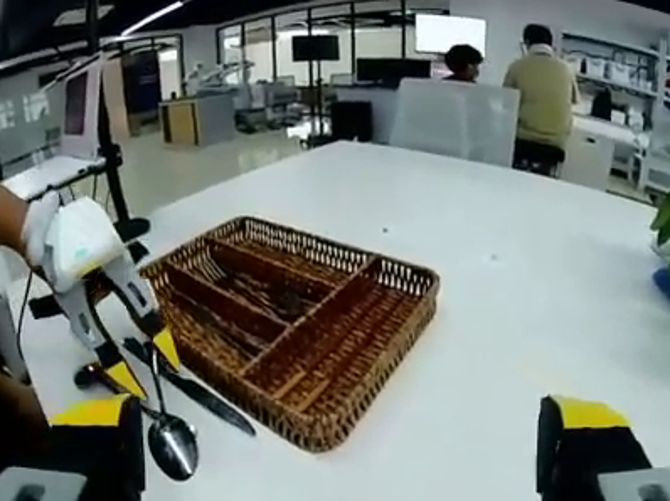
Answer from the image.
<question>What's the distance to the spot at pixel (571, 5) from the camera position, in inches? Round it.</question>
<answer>Depth: 120 in.</answer>
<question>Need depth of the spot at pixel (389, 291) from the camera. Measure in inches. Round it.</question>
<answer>Estimated at 18 in.</answer>
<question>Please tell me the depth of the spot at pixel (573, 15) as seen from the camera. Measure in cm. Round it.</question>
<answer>It's 311 cm away.</answer>
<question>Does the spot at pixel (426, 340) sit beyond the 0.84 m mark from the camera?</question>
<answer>No.</answer>
